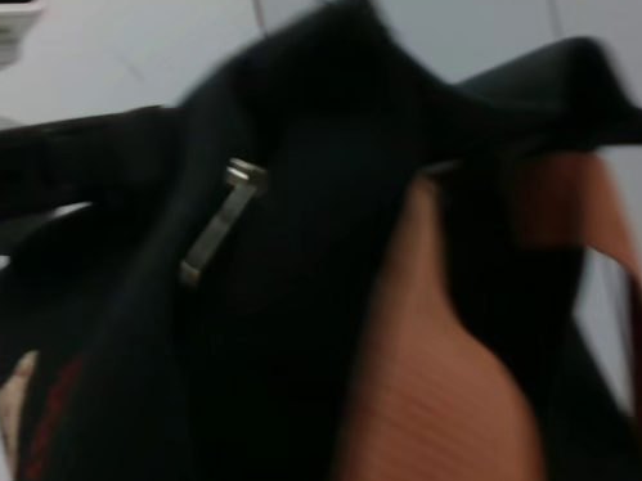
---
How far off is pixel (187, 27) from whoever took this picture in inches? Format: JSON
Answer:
{"value_in": 32.9}
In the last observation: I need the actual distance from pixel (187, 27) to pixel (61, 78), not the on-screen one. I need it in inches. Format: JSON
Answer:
{"value_in": 5.7}
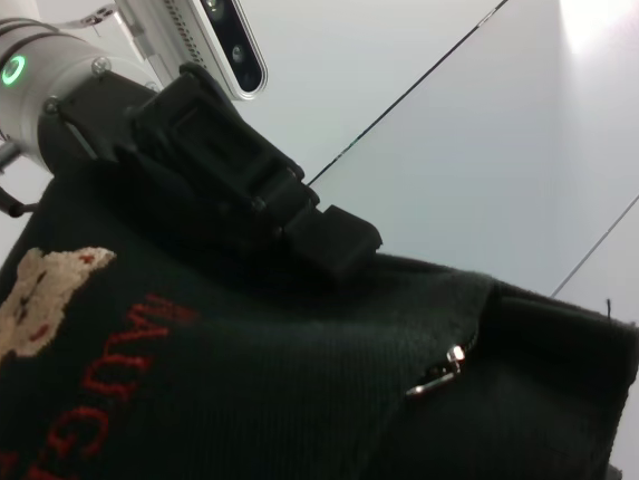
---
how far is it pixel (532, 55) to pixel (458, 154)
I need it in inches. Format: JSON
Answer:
{"value_in": 6.3}
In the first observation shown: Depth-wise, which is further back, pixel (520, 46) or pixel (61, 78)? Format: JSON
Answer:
{"value": "pixel (61, 78)"}
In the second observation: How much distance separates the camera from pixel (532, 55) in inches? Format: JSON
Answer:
{"value_in": 33.7}
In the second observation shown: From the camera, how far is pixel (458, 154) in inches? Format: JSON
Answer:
{"value_in": 32.9}
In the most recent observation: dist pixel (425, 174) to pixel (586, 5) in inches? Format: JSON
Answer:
{"value_in": 11.4}
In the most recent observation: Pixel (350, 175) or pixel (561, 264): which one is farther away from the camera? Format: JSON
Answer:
{"value": "pixel (350, 175)"}
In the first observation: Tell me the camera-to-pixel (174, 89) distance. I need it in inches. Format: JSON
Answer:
{"value_in": 32.6}
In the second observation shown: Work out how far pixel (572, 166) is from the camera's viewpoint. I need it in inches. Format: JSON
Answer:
{"value_in": 30.5}
